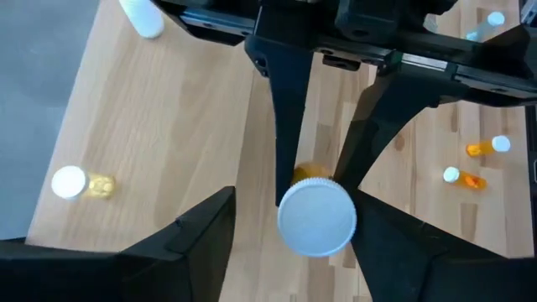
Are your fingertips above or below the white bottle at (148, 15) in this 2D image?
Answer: below
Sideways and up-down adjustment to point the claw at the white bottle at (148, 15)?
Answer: 14.1 centimetres to the left, 9.6 centimetres up
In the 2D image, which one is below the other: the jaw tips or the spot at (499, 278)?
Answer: the spot at (499, 278)
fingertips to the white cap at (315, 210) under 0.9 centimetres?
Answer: no
